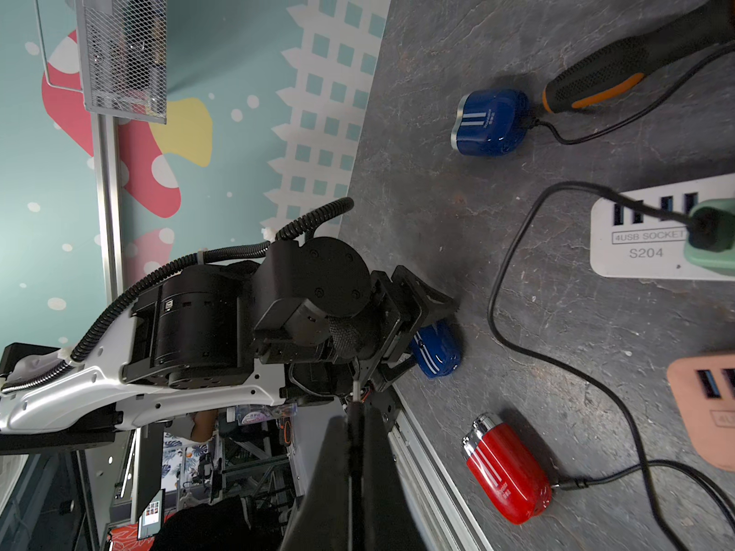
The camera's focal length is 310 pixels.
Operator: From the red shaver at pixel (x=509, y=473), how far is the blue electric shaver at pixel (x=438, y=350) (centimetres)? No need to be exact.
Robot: 11 centimetres
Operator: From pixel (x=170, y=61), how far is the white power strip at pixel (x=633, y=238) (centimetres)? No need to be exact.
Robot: 63 centimetres
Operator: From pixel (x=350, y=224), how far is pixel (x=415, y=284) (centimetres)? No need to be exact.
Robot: 34 centimetres
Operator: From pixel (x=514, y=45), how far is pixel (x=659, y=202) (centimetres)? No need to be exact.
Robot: 20 centimetres
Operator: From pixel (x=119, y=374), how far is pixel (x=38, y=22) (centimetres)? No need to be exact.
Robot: 52 centimetres
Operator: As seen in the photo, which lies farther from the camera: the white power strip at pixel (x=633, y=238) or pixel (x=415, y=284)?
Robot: pixel (x=415, y=284)
